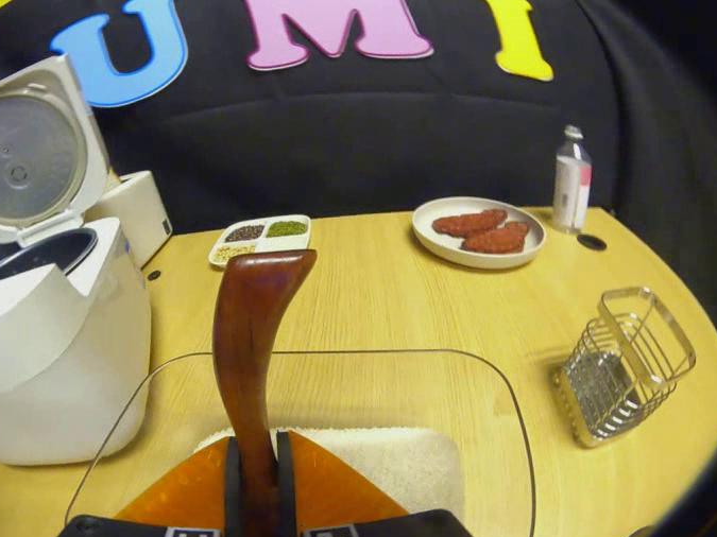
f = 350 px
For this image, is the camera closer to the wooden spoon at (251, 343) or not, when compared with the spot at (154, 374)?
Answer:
Yes.
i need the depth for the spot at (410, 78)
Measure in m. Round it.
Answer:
Somewhere near 0.57 metres.
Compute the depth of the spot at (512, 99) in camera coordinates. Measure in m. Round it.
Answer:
It's roughly 0.59 metres from the lens.
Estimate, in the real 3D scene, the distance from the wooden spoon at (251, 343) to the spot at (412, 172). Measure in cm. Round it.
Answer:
Close to 66 centimetres.
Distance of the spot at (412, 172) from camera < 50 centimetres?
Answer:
No.
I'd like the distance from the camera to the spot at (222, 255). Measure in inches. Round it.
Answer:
Looks like 20 inches.
